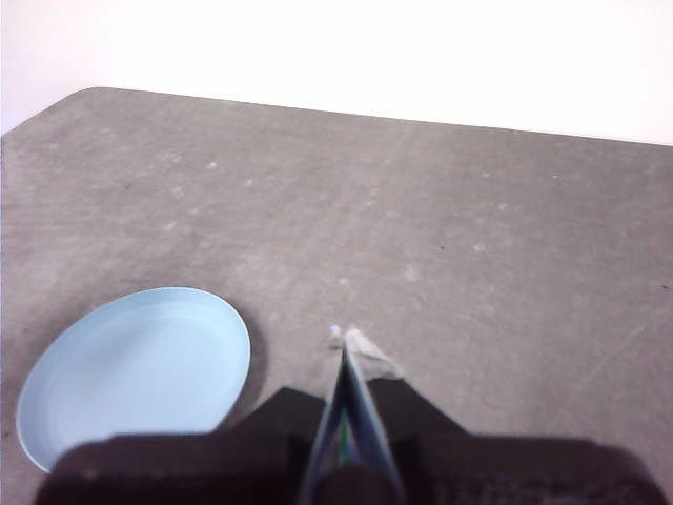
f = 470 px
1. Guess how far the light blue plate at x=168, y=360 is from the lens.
around 18.0 inches
